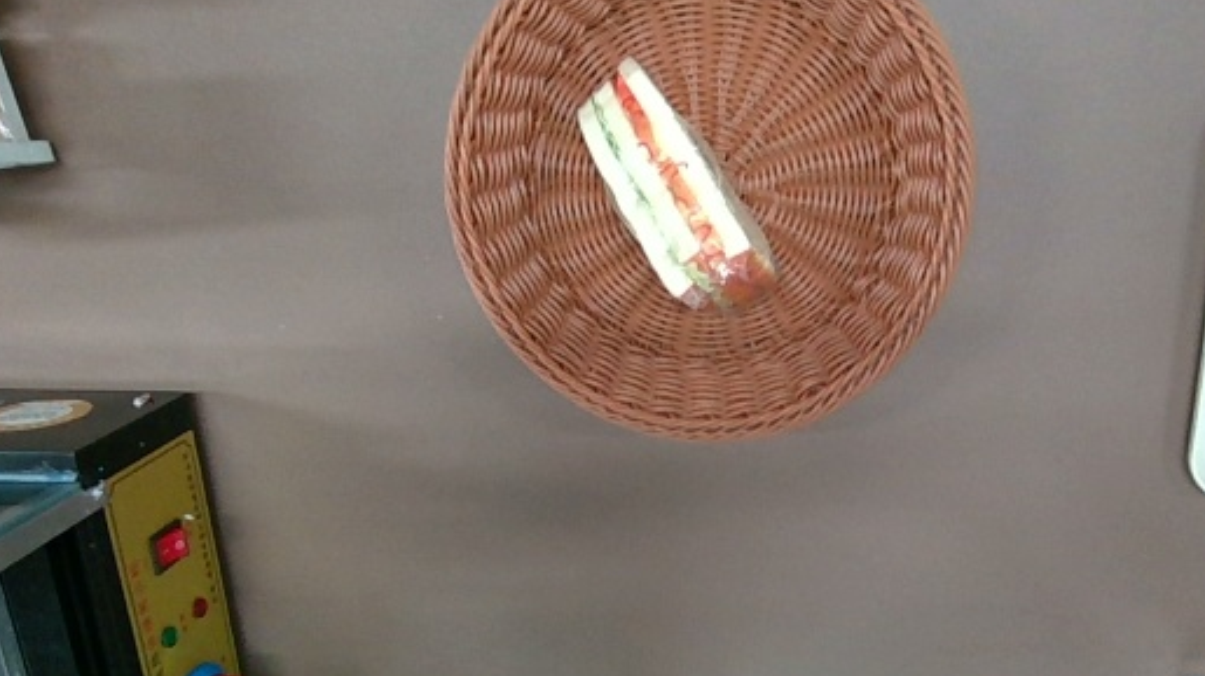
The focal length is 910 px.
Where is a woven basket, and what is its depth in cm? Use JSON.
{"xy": [770, 24], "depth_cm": 51.3}
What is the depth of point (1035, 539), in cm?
63.3
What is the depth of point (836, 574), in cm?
64.3
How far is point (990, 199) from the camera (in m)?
0.557
